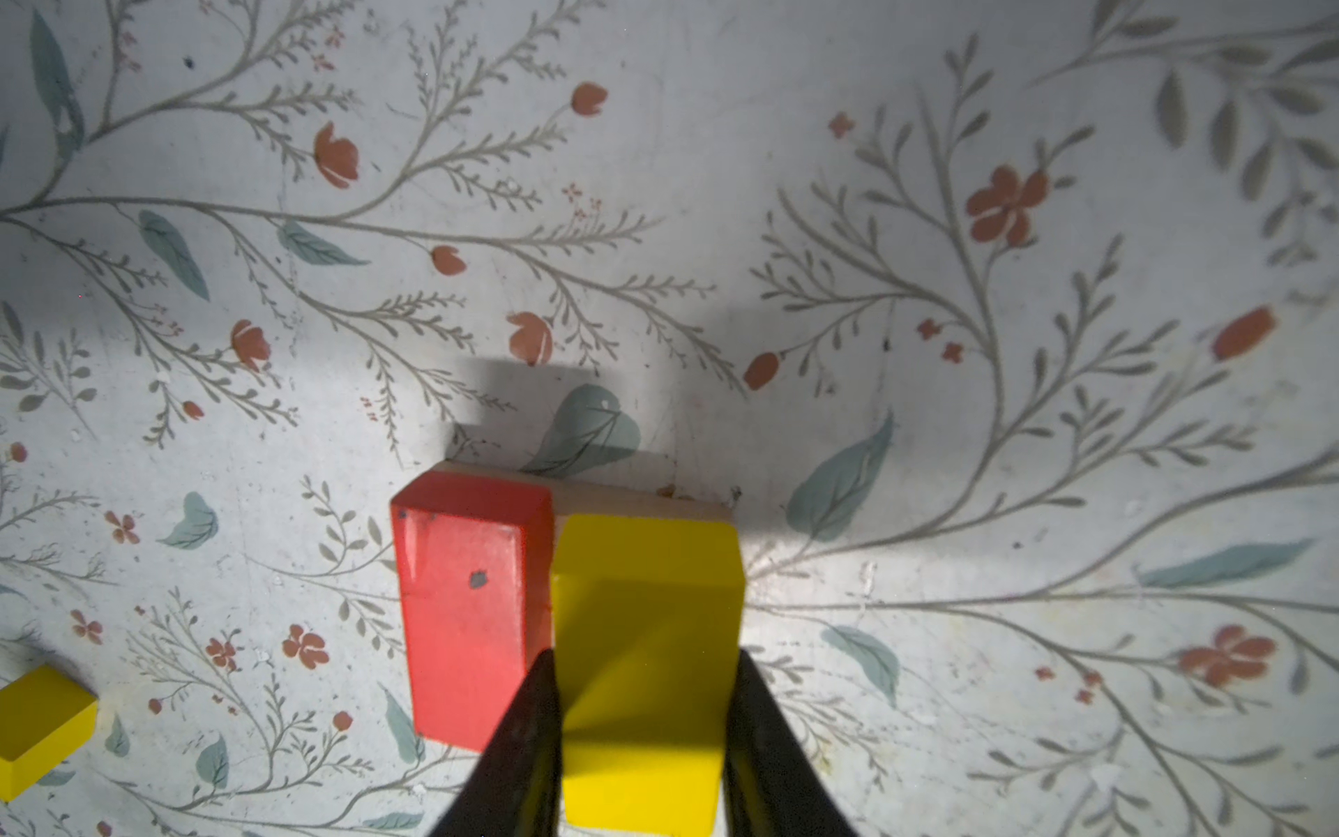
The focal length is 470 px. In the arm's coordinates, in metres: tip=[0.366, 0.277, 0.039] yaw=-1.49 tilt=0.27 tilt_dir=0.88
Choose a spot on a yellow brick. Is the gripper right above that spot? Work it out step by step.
Yellow brick: pixel (646, 579)
Going straight down, the gripper lands at: (640, 676)
Gap right in the picture ≈ 0.004 m
Gap up in the picture ≈ 0.032 m
Picture right, in the arm's axes = (cos(yaw), sin(yaw)) = (cos(-1.49), sin(-1.49)) = (0.081, -0.997)
Picture up, in the arm's axes = (-sin(yaw), cos(yaw)) = (0.997, 0.081)
Move = gap right × picture right + gap up × picture up = 0.004 × (0.081, -0.997) + 0.032 × (0.997, 0.081) = (0.032, -0.001) m
New position = tip + move = (0.366, 0.277) + (0.032, -0.001) = (0.398, 0.276) m
Length of the move = √(0.032² + (-0.001)²) = 0.032 m
Lined up (within 0.02 m)? 0.032 ≥ 0.02, so no
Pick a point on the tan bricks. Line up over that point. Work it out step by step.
Tan bricks: pixel (637, 501)
Going straight down, the gripper lands at: (640, 676)
Gap right in the picture ≈ -0.006 m
Gap up in the picture ≈ 0.025 m
Picture right, in the arm's axes = (cos(yaw), sin(yaw)) = (cos(-1.49), sin(-1.49)) = (0.081, -0.997)
Picture up, in the arm's axes = (-sin(yaw), cos(yaw)) = (0.997, 0.081)
Move = gap right × picture right + gap up × picture up = -0.006 × (0.081, -0.997) + 0.025 × (0.997, 0.081) = (0.024, 0.008) m
New position = tip + move = (0.366, 0.277) + (0.024, 0.008) = (0.390, 0.285) m
Length of the move = √(0.024² + 0.008²) = 0.025 m
Lined up to begin with (within 0.02 m)? 0.025 ≥ 0.02, so no
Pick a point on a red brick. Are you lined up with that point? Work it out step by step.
Red brick: pixel (468, 602)
Going straight down, the gripper lands at: (640, 676)
Gap right in the picture ≈ -0.036 m
Gap up in the picture ≈ 0.013 m
Picture right, in the arm's axes = (cos(yaw), sin(yaw)) = (cos(-1.49), sin(-1.49)) = (0.081, -0.997)
Picture up, in the arm's axes = (-sin(yaw), cos(yaw)) = (0.997, 0.081)
Move = gap right × picture right + gap up × picture up = -0.036 × (0.081, -0.997) + 0.013 × (0.997, 0.081) = (0.010, 0.037) m
New position = tip + move = (0.366, 0.277) + (0.010, 0.037) = (0.376, 0.314) m
Length of the move = √(0.010² + 0.037²) = 0.038 m
Lined up (within 0.02 m)? 0.038 ≥ 0.02, so no
